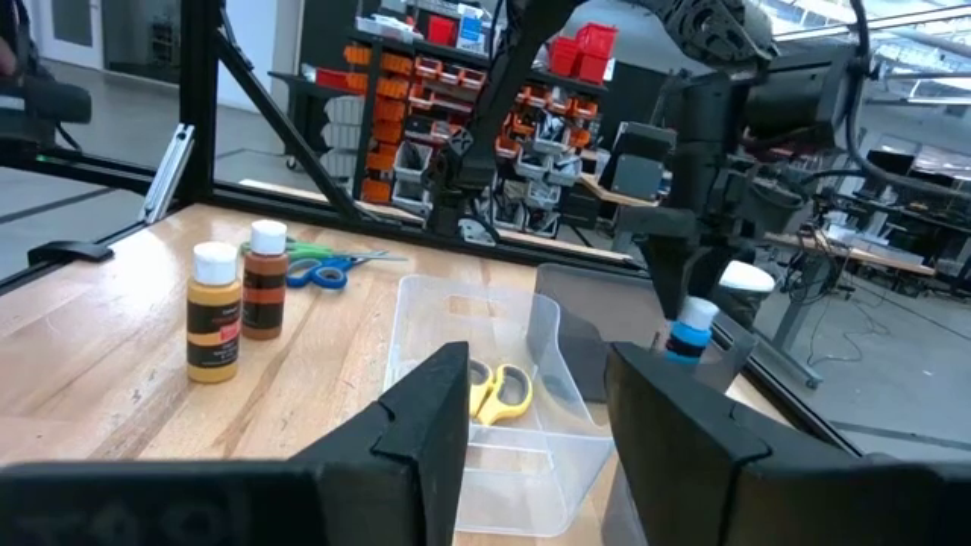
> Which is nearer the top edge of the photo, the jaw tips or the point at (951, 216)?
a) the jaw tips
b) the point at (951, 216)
b) the point at (951, 216)
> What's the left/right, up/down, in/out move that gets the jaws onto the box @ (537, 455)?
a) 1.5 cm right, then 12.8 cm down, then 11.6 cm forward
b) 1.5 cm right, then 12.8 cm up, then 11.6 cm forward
a) 1.5 cm right, then 12.8 cm down, then 11.6 cm forward
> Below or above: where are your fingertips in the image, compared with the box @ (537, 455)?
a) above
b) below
a) above
